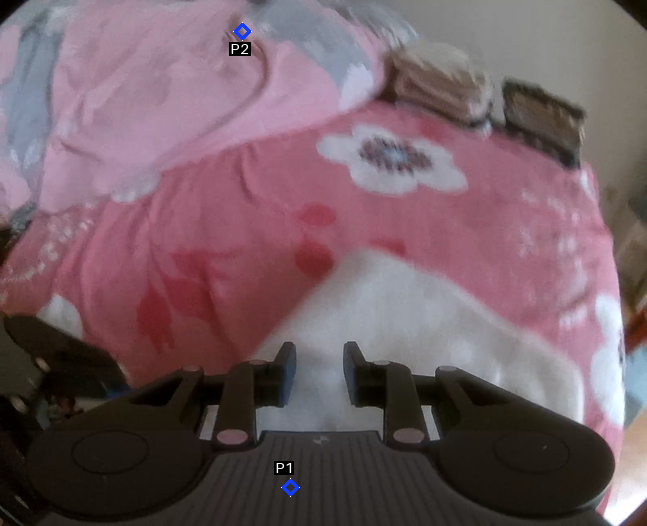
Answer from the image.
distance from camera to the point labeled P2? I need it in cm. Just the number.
44.7
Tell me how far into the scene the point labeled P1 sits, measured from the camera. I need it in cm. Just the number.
4.3
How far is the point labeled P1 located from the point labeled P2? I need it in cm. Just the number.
69.8
